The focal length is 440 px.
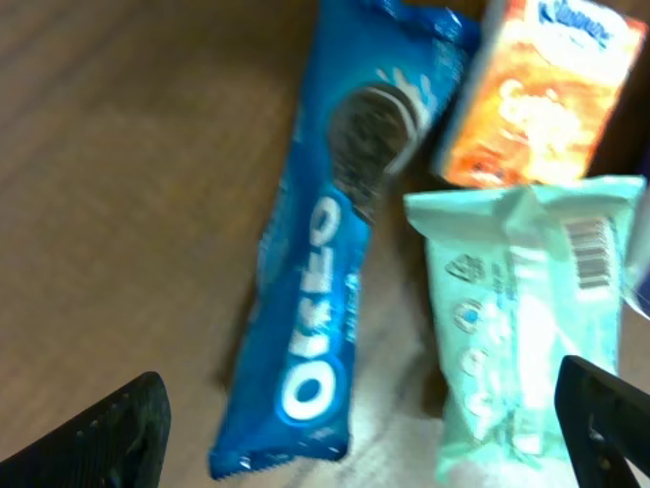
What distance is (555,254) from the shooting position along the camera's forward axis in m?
0.148

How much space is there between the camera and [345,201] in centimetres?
14.3

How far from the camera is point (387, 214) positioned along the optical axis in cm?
18.3

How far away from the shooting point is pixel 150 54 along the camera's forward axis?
0.171 metres

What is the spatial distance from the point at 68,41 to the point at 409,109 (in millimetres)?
131

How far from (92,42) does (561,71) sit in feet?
0.557

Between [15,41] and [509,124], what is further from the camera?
[15,41]

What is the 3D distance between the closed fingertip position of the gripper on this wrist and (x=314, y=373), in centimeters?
6.1

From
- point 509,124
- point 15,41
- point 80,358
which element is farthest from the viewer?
point 80,358

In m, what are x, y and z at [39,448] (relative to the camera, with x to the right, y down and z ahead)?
(-0.042, 0.030, 0.067)

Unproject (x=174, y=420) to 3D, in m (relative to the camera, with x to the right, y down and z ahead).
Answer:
(-0.068, 0.081, 0.204)

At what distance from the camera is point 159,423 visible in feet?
0.310

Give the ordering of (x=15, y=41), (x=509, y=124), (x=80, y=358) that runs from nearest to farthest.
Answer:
(x=509, y=124)
(x=15, y=41)
(x=80, y=358)

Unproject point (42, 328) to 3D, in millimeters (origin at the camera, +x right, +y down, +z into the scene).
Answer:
(-120, 36, 194)

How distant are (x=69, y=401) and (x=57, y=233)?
0.251ft

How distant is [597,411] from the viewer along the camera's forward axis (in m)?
0.077

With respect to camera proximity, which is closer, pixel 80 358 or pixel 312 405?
pixel 312 405

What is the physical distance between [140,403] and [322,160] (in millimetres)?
88

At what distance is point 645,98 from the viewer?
0.560 ft

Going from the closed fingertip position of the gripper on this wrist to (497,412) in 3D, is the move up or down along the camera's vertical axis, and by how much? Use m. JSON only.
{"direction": "down", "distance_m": 0.031}

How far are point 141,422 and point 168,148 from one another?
12.0cm

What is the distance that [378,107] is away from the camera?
14.0 centimetres

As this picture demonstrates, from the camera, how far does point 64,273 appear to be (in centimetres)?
18.9

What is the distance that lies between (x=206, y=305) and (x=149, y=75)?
0.095 meters

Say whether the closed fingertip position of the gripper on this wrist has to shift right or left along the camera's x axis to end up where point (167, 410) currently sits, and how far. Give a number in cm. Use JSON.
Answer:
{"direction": "left", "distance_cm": 4.1}

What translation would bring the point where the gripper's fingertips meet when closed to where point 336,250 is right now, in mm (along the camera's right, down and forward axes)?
(-1, -32, 49)

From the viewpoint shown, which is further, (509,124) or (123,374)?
(123,374)
